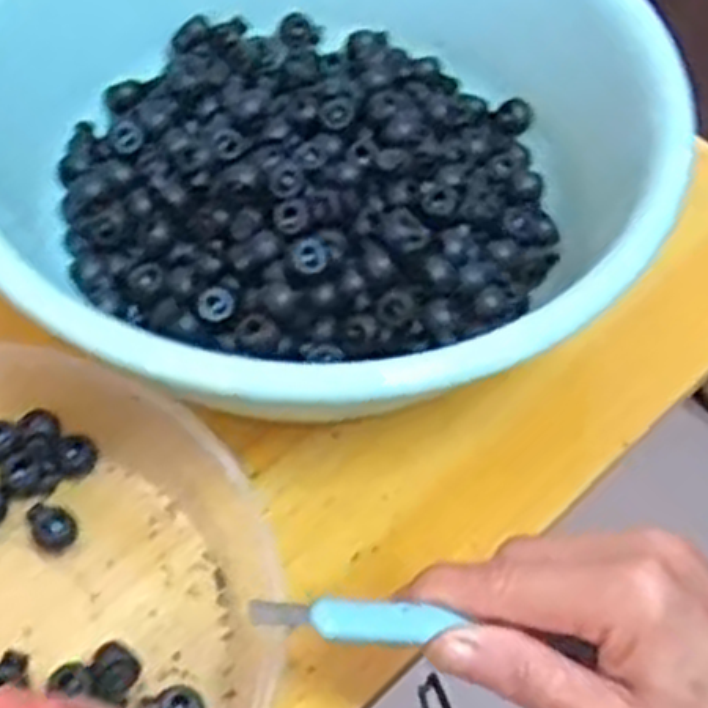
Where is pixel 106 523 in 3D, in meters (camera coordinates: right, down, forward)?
(-0.097, 0.066, 0.462)

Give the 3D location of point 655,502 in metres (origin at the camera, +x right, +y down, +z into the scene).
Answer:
(0.262, 0.129, 1.031)

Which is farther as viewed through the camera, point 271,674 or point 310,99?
point 310,99

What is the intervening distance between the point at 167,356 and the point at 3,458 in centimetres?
10.9

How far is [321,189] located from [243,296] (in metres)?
0.06

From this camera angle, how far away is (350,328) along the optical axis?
18.97 inches

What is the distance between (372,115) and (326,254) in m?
0.09

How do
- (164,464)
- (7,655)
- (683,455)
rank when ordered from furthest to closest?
(683,455) > (164,464) > (7,655)

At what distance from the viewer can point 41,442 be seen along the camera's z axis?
45.7cm

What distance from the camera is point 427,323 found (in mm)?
479

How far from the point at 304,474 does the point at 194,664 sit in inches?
3.56

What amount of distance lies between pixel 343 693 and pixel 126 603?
0.293ft

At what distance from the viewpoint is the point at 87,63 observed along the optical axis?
0.55 meters

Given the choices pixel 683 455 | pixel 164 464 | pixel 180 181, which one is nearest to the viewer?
pixel 164 464

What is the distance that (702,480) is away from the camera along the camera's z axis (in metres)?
1.06

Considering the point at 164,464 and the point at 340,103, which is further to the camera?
the point at 340,103

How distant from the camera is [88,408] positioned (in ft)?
1.55

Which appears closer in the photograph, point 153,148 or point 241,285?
point 241,285

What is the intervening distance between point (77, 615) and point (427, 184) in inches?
9.06

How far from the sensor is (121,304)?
0.50 m

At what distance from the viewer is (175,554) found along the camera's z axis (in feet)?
1.49

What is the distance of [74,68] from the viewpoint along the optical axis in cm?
54.7

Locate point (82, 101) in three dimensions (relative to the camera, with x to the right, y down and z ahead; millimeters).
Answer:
(-129, -120, 559)
